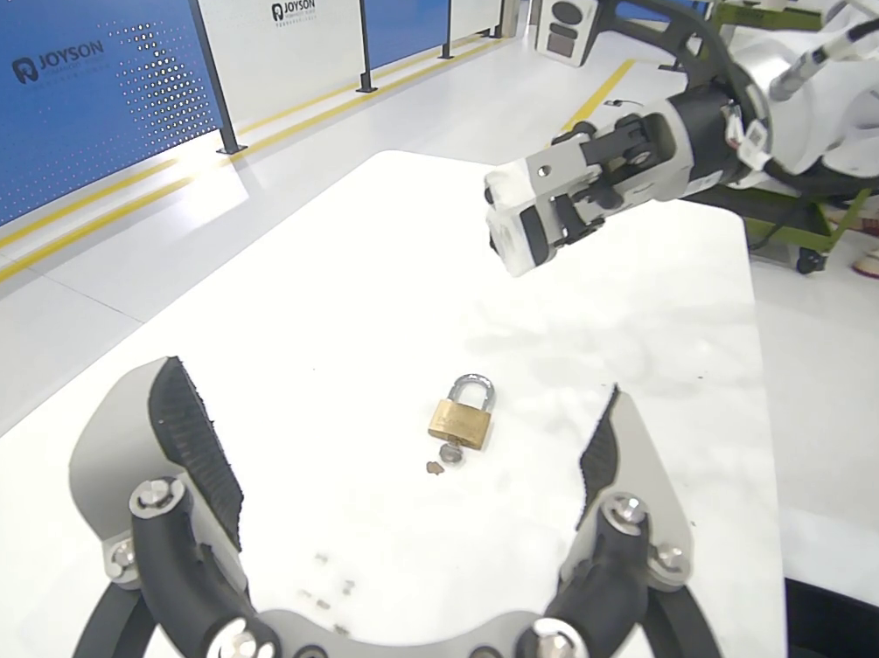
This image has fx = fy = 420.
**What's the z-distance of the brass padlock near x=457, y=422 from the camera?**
13.2 in from the camera.

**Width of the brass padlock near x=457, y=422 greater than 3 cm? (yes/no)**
yes

